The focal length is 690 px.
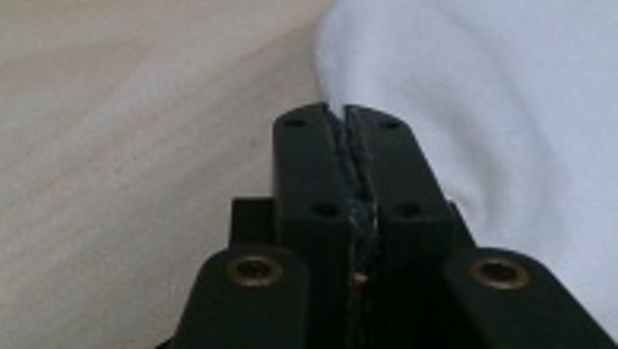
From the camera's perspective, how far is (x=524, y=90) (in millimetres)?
130

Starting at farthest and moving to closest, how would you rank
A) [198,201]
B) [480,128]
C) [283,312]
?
1. [198,201]
2. [480,128]
3. [283,312]

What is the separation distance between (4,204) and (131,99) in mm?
34

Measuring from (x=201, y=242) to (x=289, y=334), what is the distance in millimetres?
77

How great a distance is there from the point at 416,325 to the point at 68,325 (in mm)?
75

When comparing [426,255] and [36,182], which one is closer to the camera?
[426,255]

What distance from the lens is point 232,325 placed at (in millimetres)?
63

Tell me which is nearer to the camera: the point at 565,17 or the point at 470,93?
the point at 470,93

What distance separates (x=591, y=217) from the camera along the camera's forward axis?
121 mm

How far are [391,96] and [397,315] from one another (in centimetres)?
5.1

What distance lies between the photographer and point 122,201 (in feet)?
0.446

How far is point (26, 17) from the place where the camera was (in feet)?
0.490

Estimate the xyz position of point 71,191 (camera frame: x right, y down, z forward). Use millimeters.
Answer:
(-47, 3, 134)

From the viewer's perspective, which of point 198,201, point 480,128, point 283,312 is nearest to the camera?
point 283,312

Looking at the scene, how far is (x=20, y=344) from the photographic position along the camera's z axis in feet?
0.398

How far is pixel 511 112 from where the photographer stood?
12.2cm

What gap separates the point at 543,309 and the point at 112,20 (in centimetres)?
12.0

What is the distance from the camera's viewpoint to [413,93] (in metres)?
0.119

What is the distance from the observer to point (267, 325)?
63mm

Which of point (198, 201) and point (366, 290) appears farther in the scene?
point (198, 201)

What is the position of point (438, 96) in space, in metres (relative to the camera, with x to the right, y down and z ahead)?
(0.022, -0.014, 0.120)

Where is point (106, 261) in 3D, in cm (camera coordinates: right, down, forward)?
(-3.9, 1.6, 13.0)
